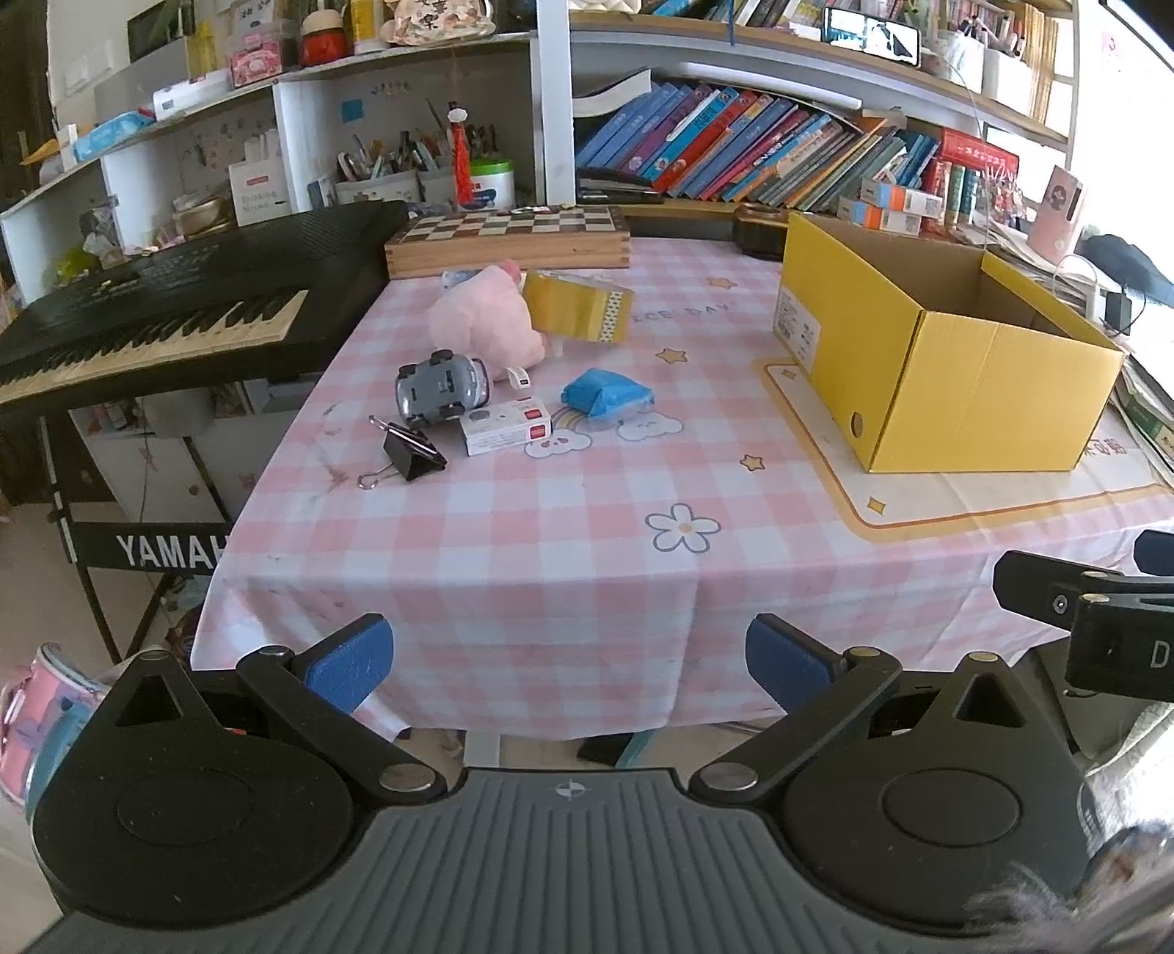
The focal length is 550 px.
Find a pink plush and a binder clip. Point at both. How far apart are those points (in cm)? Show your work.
Pink plush: pixel (483, 316), depth ~ 35.7 cm
Binder clip: pixel (409, 452), depth ~ 31.5 cm
Difference in the image plane ~ 10.2 cm
Depth difference = 35.7 - 31.5 = 4.2 cm
Distance = sqrt(difference in the image plane**2 + depth difference**2) = sqrt(10.2**2 + 4.2**2) = 11.0 cm
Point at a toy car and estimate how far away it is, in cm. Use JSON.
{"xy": [434, 392], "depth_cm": 33.0}
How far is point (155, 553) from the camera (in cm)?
82.1
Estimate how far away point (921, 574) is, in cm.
26.9
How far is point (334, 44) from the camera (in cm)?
52.9
